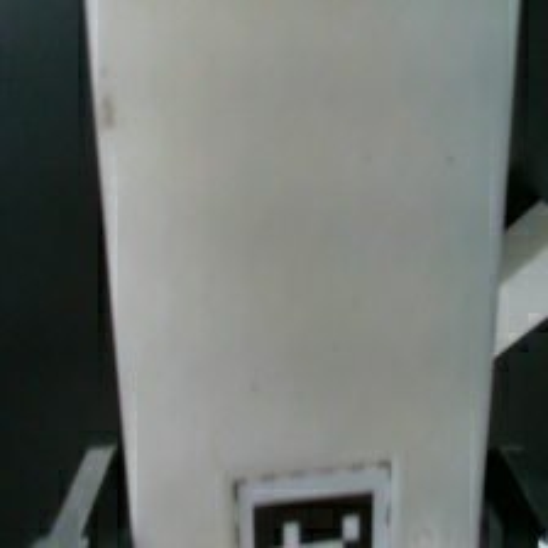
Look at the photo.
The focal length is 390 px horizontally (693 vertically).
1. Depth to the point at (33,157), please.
0.242 m.
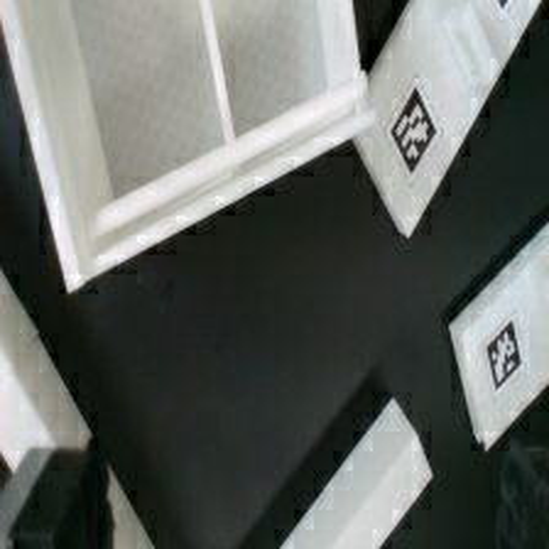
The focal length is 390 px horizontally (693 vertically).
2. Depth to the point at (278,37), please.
0.214 m.
